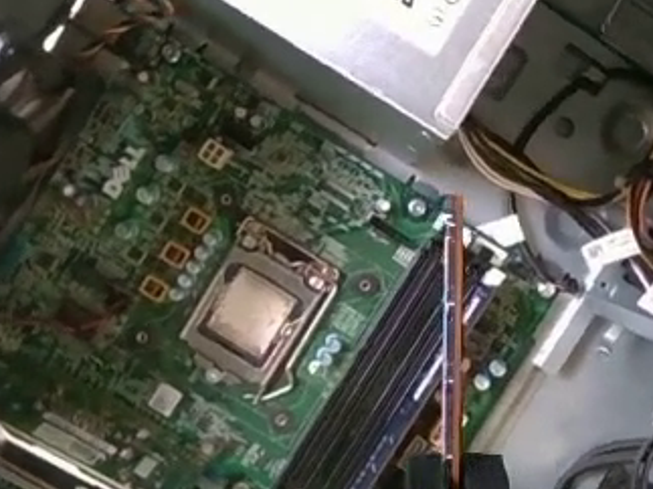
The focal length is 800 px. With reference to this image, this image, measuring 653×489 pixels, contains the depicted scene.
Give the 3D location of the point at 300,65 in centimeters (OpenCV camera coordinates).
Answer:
(-0.8, -5.9, 27.0)

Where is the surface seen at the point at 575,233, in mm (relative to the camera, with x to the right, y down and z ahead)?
(122, -5, 383)

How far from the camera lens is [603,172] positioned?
37.8 centimetres

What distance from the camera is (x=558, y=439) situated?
15.44 inches

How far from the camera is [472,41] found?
22.6cm

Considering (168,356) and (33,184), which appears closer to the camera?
(33,184)

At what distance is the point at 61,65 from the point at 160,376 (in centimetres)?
16.1

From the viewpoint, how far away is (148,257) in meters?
0.376

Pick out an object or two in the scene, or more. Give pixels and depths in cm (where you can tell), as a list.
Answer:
- ram (451, 322)
- processor socket (251, 316): 37.2 cm

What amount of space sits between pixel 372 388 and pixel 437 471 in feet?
0.705

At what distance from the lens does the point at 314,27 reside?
0.227 m

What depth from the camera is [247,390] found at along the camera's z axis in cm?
37.7

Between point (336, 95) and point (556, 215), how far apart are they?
0.147m

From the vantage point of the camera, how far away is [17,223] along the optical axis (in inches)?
12.66

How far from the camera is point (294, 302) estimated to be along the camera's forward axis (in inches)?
14.61

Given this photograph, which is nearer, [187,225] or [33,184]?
[33,184]

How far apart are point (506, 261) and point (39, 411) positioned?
0.213 meters
